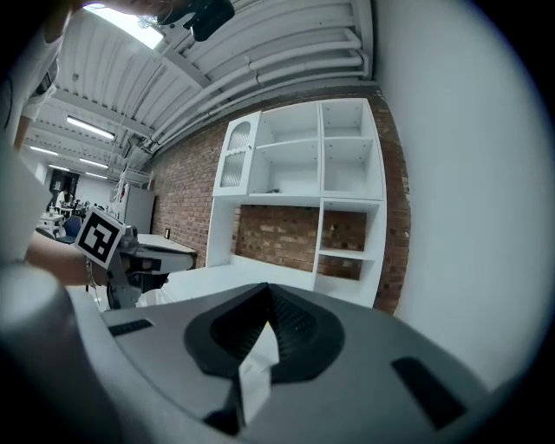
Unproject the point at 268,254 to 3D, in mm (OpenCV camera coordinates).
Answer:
(-38, 254, 975)

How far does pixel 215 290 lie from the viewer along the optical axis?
56.3cm

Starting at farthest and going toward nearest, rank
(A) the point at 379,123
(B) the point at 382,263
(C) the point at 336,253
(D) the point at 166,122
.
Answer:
(D) the point at 166,122 > (A) the point at 379,123 > (B) the point at 382,263 > (C) the point at 336,253

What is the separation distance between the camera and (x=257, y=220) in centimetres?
103.9

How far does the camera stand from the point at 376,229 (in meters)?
0.503

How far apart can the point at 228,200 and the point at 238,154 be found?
1.117ft

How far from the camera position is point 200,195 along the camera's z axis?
137.1cm

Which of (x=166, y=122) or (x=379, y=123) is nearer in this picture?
(x=379, y=123)

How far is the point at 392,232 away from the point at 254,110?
5.690ft

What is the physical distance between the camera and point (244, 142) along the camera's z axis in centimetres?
79.5

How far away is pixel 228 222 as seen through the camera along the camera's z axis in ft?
3.282

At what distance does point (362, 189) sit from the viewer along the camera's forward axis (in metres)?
0.699

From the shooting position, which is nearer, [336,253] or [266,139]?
[336,253]

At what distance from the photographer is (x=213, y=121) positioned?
150.4 centimetres

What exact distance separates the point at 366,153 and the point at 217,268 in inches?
47.59

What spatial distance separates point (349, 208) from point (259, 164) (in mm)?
616

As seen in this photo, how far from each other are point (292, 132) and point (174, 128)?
1.979 metres

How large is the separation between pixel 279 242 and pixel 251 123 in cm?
87.4

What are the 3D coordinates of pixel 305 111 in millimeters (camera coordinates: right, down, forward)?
(215, -730, 709)

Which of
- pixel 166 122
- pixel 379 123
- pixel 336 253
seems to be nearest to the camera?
pixel 336 253

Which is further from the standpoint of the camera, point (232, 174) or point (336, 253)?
point (232, 174)

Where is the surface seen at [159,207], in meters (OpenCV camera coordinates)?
(-1.988, -0.233, 1.852)

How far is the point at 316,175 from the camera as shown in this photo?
82.6 cm
